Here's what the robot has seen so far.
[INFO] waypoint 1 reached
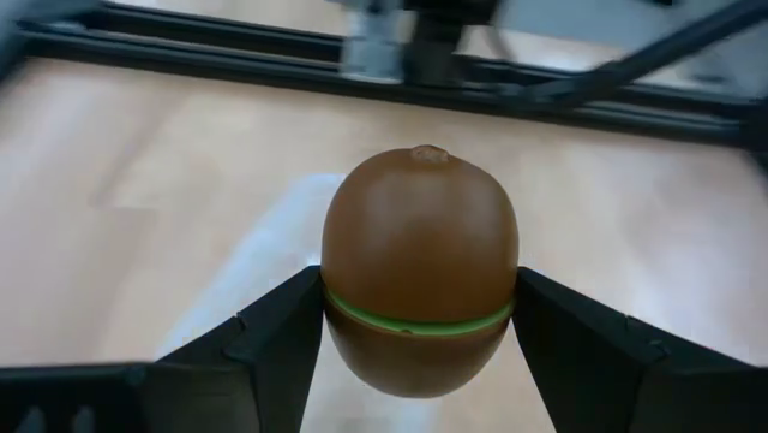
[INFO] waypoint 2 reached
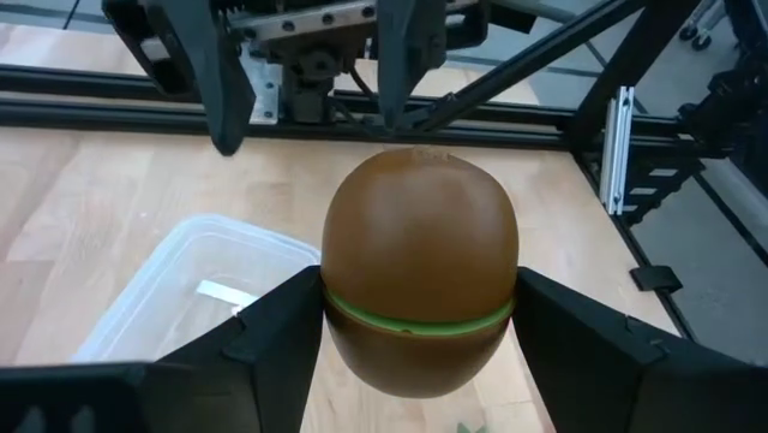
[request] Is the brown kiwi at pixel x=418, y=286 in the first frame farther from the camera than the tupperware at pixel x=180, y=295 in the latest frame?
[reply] no
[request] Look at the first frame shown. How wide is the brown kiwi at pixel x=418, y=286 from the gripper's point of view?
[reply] 1.8 inches
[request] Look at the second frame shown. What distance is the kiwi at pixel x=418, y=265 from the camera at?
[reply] 3.2 inches
